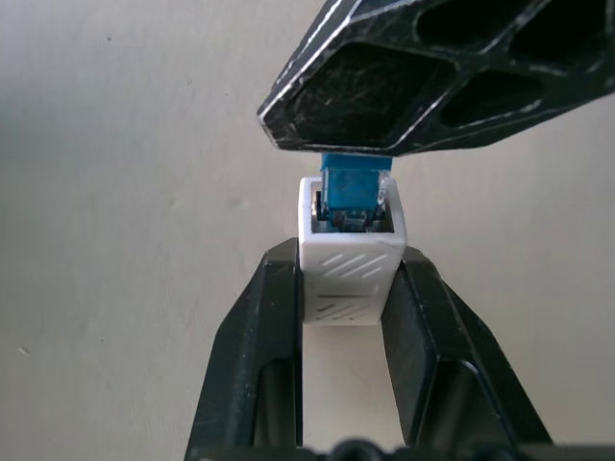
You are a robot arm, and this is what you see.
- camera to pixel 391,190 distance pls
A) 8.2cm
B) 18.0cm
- A
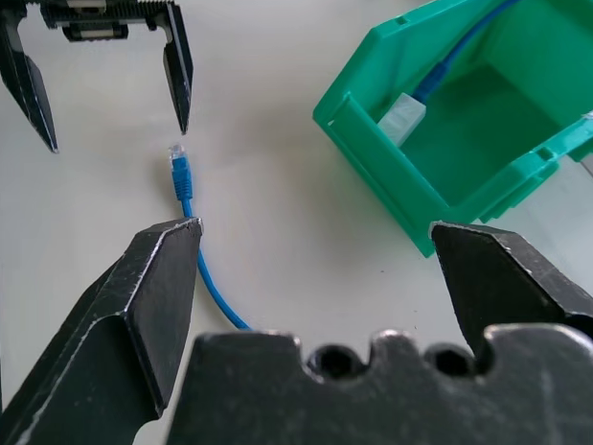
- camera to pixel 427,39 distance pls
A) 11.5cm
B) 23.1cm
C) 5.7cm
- B
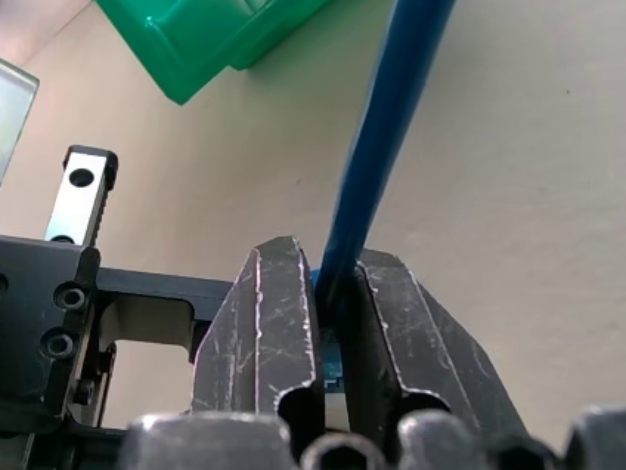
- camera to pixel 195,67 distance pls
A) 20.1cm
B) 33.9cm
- A
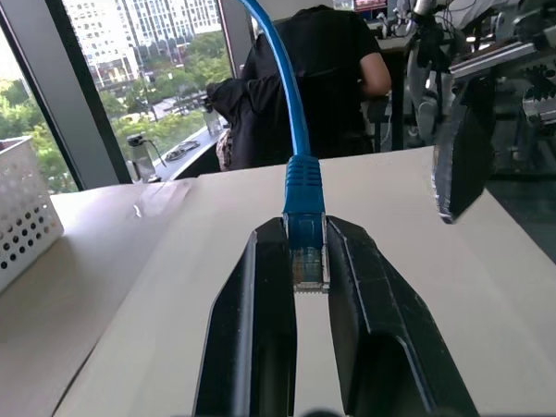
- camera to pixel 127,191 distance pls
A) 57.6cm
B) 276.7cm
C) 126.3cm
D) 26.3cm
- A
